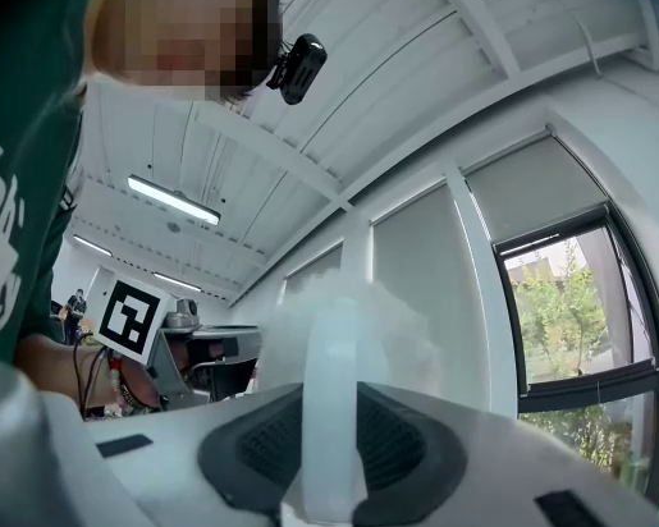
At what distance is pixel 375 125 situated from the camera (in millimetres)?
1313

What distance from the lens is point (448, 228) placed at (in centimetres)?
108.8

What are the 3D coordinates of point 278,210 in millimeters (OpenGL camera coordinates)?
(-580, 607, -2159)

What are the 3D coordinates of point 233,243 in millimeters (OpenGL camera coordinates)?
(-1405, 307, -2710)

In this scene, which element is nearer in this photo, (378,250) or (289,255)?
(378,250)

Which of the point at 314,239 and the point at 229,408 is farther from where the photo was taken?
the point at 314,239

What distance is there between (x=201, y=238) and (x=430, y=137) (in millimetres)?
2851

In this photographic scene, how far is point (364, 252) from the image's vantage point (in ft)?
4.86

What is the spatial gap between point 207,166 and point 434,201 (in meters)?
2.07

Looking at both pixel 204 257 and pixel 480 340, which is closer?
pixel 480 340

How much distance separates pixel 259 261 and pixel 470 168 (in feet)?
9.15

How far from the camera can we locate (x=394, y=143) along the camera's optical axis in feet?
4.25

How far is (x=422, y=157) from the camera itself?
1.29 metres

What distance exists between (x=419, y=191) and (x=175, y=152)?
90.33 inches

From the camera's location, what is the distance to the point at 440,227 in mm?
1139

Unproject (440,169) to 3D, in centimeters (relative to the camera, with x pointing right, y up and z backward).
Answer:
(79.3, 69.9, -122.7)

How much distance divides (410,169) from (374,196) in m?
0.37

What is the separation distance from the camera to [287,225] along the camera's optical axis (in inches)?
92.78

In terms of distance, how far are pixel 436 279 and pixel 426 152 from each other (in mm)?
970

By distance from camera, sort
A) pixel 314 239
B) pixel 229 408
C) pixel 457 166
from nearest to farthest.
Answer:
pixel 229 408, pixel 457 166, pixel 314 239

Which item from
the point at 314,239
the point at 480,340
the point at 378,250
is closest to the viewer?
the point at 480,340

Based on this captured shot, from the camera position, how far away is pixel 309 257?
2.15m

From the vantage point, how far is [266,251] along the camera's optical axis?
2.84 meters
